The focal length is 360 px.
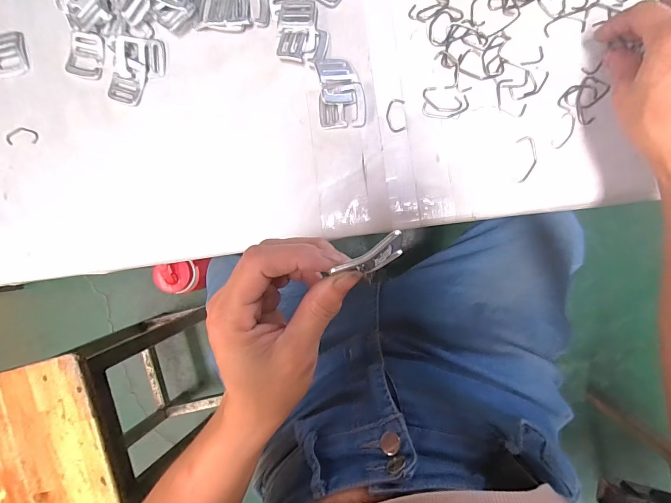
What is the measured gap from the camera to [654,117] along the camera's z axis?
22.6 cm

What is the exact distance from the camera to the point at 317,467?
29.5 cm

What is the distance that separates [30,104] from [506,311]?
23.37 inches

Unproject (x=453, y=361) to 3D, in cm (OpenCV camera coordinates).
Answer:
(12.5, 11.6, 37.6)

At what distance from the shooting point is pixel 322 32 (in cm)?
33.4

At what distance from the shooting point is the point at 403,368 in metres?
0.354

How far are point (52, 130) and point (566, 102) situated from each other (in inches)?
20.45

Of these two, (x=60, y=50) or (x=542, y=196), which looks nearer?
(x=542, y=196)

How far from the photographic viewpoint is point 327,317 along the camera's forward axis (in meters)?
0.189

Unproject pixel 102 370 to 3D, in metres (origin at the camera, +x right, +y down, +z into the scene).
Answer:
(-0.401, 0.204, 0.610)

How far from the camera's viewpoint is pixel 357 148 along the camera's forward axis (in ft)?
1.092

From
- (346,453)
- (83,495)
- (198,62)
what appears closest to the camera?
(346,453)

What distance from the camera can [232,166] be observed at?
1.183 ft

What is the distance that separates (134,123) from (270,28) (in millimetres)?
173

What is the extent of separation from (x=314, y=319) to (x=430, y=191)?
192mm

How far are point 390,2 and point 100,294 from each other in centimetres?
138.4

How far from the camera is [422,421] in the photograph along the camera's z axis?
0.985 ft

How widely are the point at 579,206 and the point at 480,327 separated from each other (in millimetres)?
168

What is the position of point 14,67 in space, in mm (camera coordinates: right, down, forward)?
(-363, -208, 401)

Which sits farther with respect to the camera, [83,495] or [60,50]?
[83,495]

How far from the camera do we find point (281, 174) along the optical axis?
34.8 centimetres

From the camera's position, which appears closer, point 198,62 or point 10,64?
point 198,62

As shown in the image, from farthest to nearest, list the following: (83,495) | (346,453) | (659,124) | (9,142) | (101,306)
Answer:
1. (101,306)
2. (83,495)
3. (9,142)
4. (346,453)
5. (659,124)
